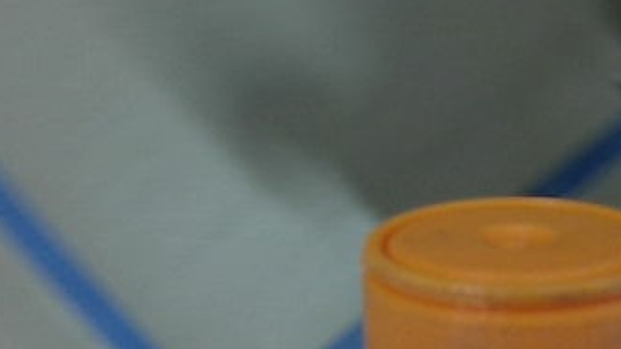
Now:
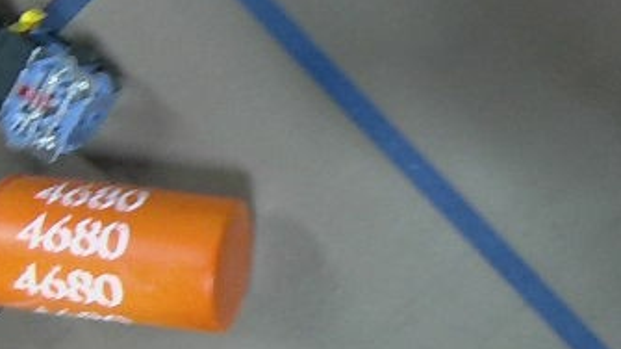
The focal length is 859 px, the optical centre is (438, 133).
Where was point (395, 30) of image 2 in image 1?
out of view
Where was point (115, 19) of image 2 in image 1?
out of view
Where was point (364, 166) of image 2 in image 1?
out of view
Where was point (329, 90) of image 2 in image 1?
out of view
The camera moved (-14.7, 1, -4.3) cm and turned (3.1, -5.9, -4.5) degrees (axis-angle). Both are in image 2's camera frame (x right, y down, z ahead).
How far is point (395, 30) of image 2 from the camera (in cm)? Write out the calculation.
Match in image 1: out of view, so can't triangulate
Estimated depth: about 29.2 cm
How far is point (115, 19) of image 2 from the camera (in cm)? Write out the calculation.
Match in image 1: out of view, so can't triangulate
Estimated depth: about 29.7 cm
